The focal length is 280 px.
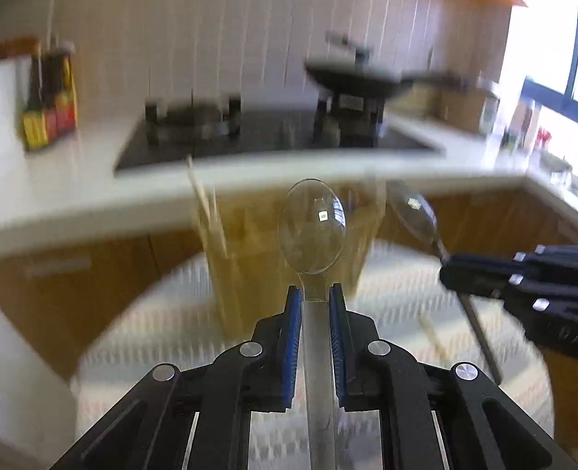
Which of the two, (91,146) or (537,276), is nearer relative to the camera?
(537,276)

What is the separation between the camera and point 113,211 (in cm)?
32.1

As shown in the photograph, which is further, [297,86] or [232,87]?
[297,86]

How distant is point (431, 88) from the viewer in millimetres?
1032

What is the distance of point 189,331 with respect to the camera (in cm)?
31.5

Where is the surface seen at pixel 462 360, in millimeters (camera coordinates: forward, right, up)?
(287, 217, -164)

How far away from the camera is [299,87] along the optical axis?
881 millimetres

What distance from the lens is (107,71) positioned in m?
0.619

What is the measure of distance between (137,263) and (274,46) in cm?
76.3

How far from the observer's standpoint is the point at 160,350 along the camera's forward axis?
0.947 ft

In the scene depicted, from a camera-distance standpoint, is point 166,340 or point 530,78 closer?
point 166,340

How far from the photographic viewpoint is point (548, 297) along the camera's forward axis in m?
0.089

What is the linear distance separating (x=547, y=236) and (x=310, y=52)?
102.1cm

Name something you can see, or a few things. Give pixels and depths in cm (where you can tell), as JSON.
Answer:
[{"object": "striped mat", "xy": [156, 335], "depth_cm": 30.4}, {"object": "stove", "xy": [271, 137], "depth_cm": 54.9}, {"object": "bare stick", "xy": [432, 335], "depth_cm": 32.2}, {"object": "clear spoon", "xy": [312, 226]}, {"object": "pan", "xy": [354, 79], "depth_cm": 56.1}]

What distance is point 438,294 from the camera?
0.376 m

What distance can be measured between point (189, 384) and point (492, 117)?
1.255 m

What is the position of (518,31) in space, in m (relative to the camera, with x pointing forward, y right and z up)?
(0.744, 1.084, 0.991)

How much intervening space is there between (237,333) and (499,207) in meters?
0.863
